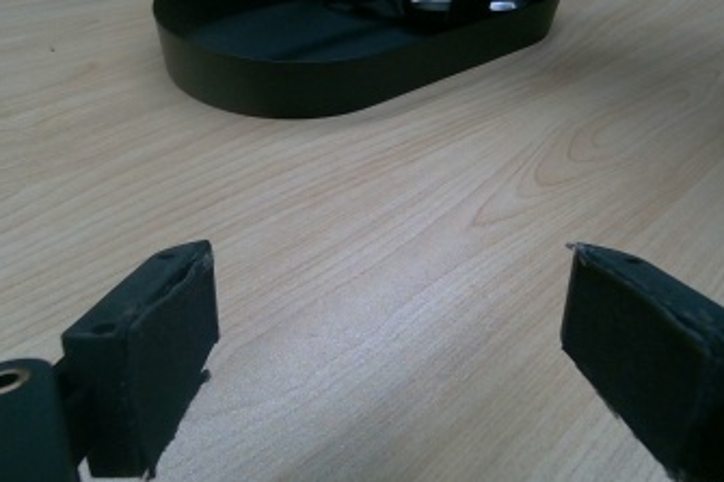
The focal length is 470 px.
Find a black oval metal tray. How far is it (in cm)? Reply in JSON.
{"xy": [320, 74], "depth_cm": 23.2}
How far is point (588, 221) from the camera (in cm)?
20.3
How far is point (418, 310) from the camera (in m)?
0.17
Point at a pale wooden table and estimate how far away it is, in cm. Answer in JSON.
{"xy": [396, 210], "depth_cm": 20.3}
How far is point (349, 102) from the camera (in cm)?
24.9
